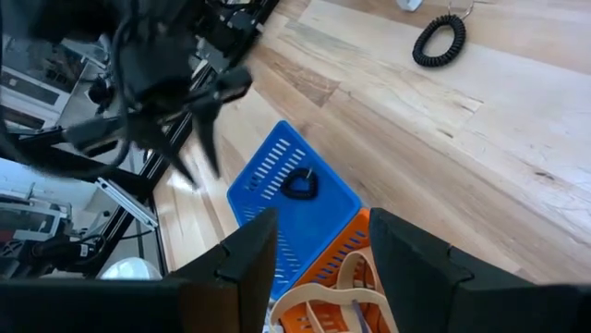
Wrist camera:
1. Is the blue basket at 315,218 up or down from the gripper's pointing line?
down
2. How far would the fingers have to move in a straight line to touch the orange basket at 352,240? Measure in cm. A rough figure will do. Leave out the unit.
14
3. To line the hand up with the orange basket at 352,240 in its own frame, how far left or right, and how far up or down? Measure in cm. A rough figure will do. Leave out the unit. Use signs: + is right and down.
3, 8
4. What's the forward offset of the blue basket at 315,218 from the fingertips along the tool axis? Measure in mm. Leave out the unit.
190
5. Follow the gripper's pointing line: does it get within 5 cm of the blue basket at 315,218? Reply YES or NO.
NO
